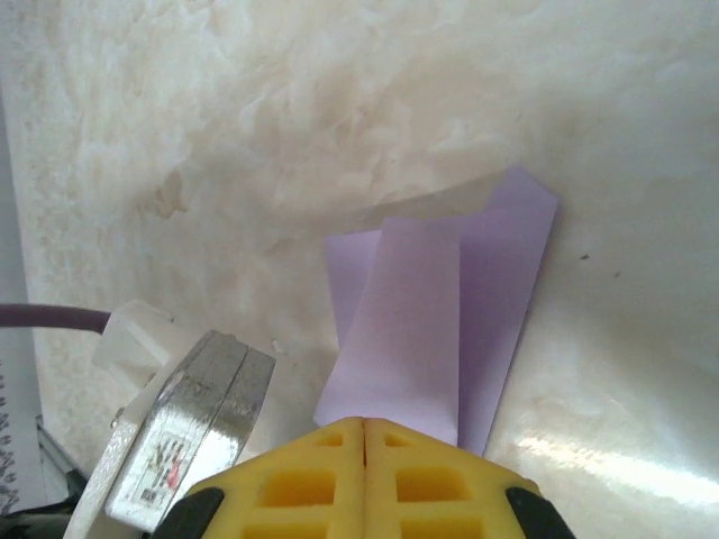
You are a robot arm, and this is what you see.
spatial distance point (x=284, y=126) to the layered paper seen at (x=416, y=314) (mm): 104
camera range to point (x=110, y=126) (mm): 327
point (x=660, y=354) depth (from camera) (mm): 100
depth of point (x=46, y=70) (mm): 434
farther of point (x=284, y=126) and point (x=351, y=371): point (x=284, y=126)
